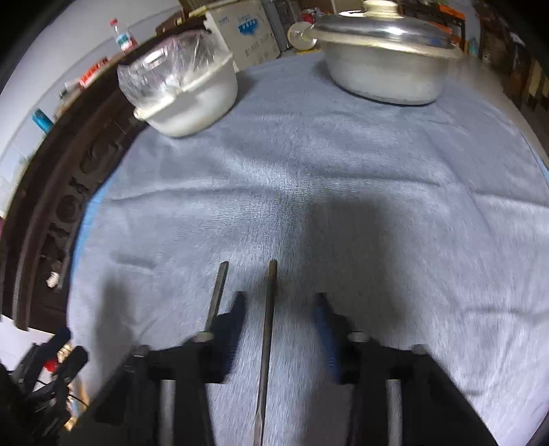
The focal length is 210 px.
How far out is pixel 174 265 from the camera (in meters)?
0.185

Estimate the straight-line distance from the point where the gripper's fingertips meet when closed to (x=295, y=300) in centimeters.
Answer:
1.9

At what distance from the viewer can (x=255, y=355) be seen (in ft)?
0.444

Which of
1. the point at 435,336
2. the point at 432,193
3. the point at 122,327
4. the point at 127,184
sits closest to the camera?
the point at 435,336

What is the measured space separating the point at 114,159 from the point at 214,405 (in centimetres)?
49.4

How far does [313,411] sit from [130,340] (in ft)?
0.635

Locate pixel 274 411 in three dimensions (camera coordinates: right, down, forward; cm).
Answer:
(-0.3, 12.1, 11.5)

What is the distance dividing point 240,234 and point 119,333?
188 millimetres

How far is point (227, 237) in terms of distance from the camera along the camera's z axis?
0.179 m

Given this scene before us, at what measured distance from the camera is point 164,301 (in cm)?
17.3

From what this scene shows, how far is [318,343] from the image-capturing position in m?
0.128

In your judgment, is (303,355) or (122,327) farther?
(122,327)

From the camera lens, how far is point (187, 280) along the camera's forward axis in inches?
6.87

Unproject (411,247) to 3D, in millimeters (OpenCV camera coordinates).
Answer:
(98, 4, 134)

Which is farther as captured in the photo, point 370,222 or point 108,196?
point 108,196

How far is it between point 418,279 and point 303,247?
9.0 cm

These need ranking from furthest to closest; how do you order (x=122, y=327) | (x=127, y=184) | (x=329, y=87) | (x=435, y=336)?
(x=127, y=184), (x=329, y=87), (x=122, y=327), (x=435, y=336)

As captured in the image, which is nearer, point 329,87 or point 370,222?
point 370,222

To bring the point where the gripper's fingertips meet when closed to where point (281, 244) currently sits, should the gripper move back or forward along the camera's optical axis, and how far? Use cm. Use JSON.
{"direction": "forward", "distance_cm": 3.4}

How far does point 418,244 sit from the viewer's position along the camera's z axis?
0.435 feet

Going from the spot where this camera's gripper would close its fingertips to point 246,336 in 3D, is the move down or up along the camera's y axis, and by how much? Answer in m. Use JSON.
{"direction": "down", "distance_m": 0.033}

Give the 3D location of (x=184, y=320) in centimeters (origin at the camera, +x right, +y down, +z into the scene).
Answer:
(-8.2, 6.8, 16.1)

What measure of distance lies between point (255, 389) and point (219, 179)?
7.77 inches

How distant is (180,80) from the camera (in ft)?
0.587

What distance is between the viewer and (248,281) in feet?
0.520

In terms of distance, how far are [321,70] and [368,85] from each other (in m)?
0.134

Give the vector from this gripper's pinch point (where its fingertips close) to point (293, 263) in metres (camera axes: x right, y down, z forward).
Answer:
(0.010, -0.020, 0.025)
